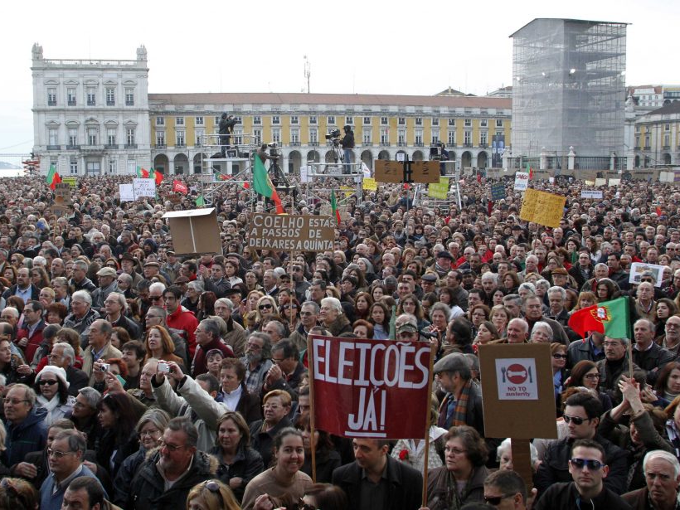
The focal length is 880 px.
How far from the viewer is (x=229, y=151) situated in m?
32.3

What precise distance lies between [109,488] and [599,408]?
2.61 metres

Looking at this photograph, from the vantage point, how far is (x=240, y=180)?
2913cm

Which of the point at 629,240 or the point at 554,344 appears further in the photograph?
the point at 629,240

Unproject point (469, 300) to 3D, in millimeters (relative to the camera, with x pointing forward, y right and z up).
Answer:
(8219, 1207, -424)

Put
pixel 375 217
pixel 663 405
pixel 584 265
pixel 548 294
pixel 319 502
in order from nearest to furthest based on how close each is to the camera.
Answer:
pixel 319 502, pixel 663 405, pixel 548 294, pixel 584 265, pixel 375 217

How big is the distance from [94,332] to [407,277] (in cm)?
336

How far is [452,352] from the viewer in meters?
6.24

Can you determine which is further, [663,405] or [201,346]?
[201,346]

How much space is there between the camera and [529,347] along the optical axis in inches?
175

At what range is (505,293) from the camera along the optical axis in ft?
31.3

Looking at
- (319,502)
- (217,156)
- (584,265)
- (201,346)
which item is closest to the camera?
(319,502)

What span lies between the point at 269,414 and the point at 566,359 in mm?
2595

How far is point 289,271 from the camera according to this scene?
34.0 feet

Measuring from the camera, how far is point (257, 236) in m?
10.8

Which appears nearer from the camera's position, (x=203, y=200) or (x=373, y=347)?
(x=373, y=347)

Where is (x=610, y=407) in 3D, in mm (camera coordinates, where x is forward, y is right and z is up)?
(5302, 1622, -914)

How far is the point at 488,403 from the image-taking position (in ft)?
14.6

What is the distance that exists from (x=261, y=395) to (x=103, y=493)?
2.01 metres

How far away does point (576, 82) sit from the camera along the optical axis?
57851 mm

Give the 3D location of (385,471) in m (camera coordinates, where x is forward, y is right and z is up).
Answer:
(4.29, 0.22, -1.05)

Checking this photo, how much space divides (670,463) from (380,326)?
12.9 feet

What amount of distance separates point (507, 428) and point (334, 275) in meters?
6.61
